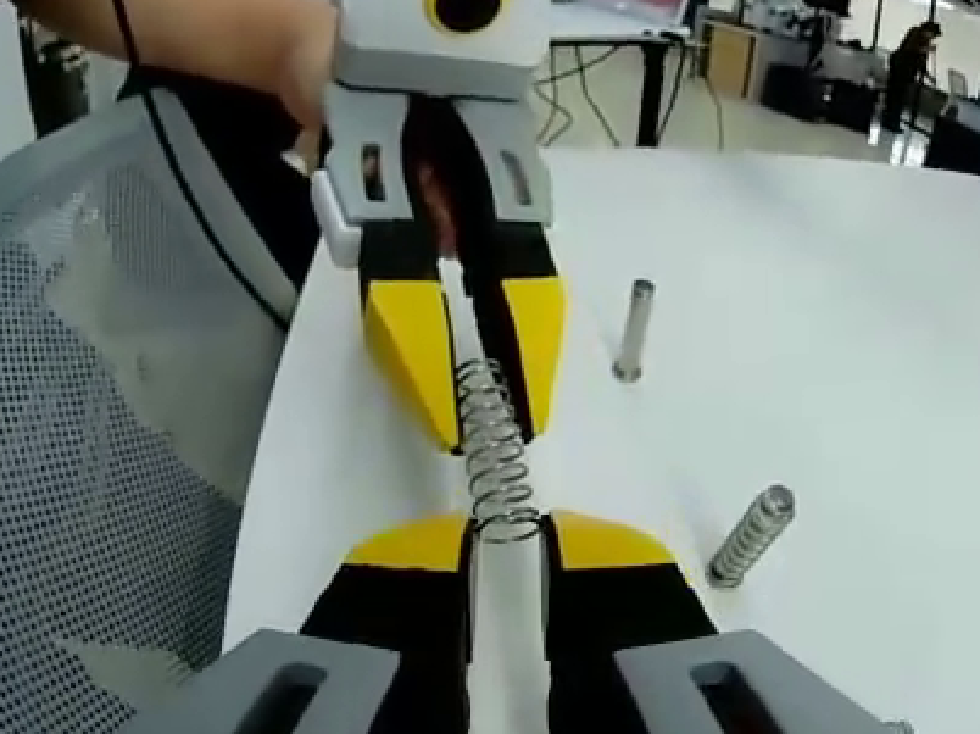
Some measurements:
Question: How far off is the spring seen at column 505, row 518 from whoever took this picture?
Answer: Looks like 126 millimeters.

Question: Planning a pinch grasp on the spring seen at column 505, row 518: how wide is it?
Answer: Probably around 15 millimeters.

